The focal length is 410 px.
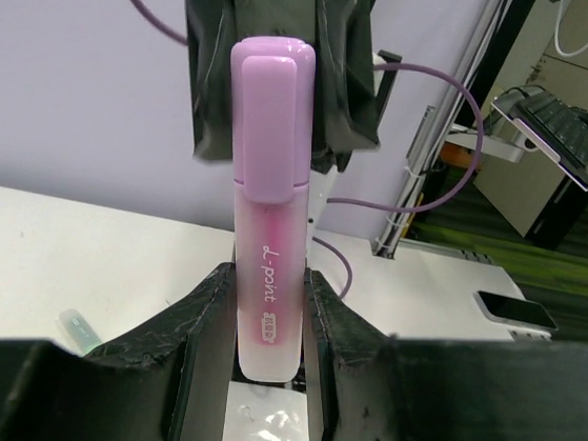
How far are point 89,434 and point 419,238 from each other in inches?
108.34

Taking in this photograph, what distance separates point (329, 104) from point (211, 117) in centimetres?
3.5

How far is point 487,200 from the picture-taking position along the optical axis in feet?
11.776

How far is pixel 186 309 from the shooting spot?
100 millimetres

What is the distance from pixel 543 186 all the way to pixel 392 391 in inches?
137.95

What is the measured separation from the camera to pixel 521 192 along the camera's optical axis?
3216 millimetres

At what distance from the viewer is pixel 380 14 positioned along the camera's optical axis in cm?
63.7

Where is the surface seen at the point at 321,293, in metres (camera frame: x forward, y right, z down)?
(0.116, 0.008, 0.020)

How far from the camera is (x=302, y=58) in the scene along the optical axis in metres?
0.114

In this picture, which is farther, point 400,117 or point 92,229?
point 400,117

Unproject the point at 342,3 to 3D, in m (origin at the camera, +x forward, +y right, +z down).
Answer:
(0.152, 0.018, -0.079)

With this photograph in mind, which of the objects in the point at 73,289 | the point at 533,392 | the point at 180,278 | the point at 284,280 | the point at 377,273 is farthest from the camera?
the point at 377,273

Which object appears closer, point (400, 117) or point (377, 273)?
point (400, 117)

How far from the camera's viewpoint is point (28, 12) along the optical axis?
62.8 centimetres

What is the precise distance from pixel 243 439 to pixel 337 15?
441 mm

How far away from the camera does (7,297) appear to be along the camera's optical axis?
0.528 metres

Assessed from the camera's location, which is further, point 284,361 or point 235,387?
point 235,387

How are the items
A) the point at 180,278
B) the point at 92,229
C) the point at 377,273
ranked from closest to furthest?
the point at 180,278, the point at 92,229, the point at 377,273

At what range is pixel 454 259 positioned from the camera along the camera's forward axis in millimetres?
916

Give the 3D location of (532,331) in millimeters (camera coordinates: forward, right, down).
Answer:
(760, 441, 204)

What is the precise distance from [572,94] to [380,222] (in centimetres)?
266.4

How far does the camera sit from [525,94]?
26.95 inches

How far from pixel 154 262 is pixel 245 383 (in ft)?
0.864
